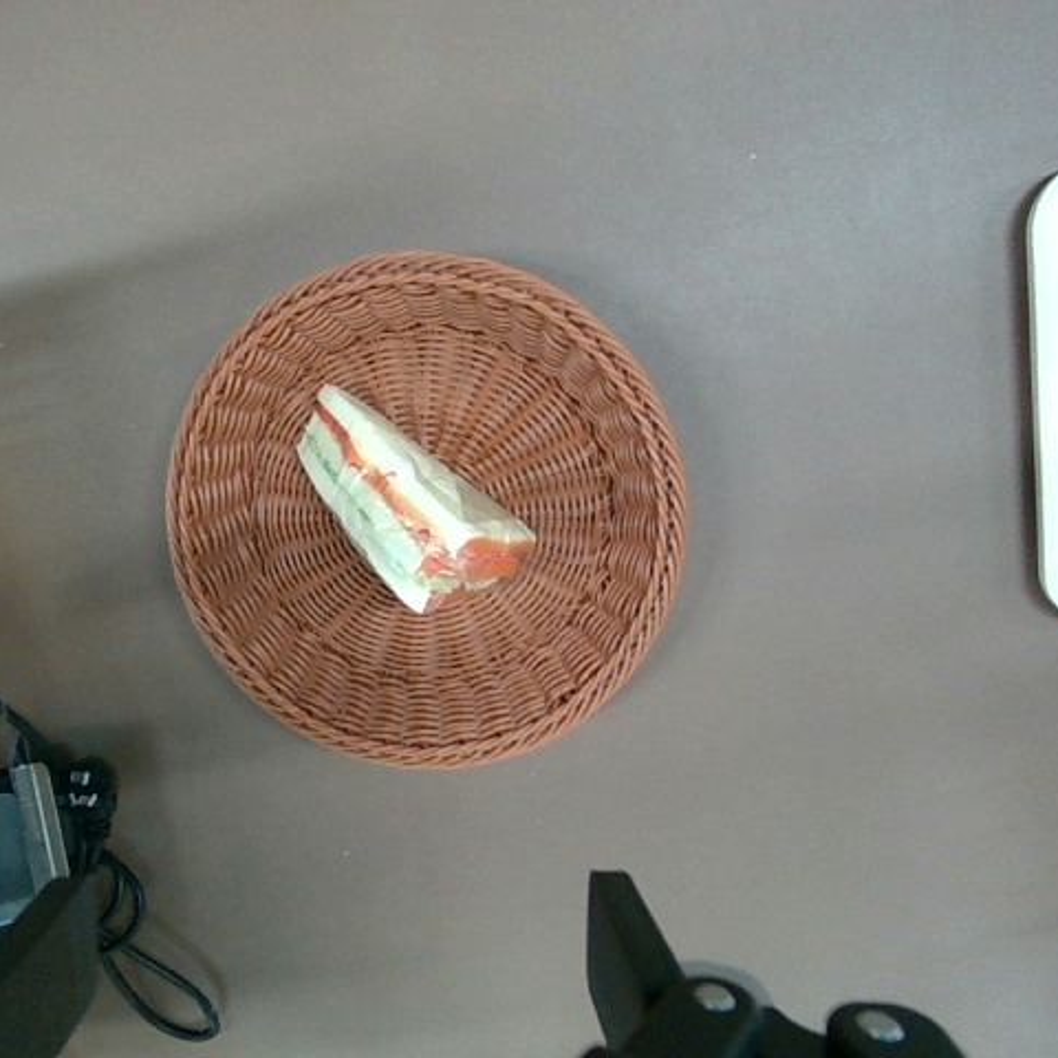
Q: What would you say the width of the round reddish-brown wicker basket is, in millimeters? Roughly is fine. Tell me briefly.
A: roughly 290 mm
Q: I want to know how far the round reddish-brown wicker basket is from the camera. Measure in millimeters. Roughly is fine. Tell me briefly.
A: Depth: 496 mm.
